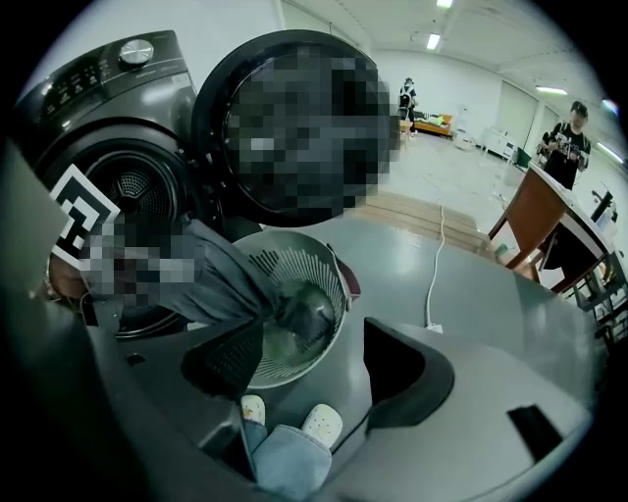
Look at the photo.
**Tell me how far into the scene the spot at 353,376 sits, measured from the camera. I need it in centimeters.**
34.7 centimeters

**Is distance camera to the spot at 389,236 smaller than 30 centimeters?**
no

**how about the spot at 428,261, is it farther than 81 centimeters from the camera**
no

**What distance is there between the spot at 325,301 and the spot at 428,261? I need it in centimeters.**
47.7 centimeters

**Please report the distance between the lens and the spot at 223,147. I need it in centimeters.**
20.7 centimeters

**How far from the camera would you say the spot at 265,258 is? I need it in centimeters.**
43.3 centimeters

